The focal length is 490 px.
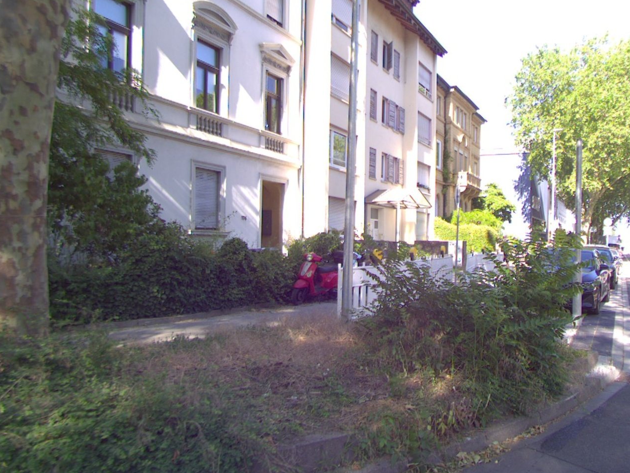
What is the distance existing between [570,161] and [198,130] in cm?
5026

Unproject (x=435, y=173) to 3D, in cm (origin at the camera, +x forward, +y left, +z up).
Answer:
(2984, -745, 377)

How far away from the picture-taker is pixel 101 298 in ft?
26.7

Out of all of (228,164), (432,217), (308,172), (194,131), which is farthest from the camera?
(432,217)

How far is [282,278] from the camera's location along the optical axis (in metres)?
10.9

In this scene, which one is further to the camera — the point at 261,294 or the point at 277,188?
the point at 277,188

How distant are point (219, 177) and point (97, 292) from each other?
8265mm

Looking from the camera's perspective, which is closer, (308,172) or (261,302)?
(261,302)

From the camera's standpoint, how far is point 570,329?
842cm

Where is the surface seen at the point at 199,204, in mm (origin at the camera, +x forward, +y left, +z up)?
(15378, 3445, 936)

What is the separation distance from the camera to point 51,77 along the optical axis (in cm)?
367

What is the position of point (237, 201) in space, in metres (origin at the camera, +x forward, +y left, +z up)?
(16.51, 2.51, 1.11)

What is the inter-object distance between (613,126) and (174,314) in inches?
1566

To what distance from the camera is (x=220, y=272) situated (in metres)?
9.94

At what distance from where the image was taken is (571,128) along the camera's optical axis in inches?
1624

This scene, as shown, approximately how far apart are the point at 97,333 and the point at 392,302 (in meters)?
4.74

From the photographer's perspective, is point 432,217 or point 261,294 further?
point 432,217

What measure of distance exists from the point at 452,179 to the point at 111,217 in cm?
2811

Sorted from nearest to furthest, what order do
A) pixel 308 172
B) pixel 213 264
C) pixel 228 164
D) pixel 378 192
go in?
pixel 213 264 → pixel 228 164 → pixel 308 172 → pixel 378 192

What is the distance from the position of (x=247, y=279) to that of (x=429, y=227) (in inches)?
833

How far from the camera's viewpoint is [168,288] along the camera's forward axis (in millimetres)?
8834

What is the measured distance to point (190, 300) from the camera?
914cm

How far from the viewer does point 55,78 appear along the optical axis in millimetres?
3702
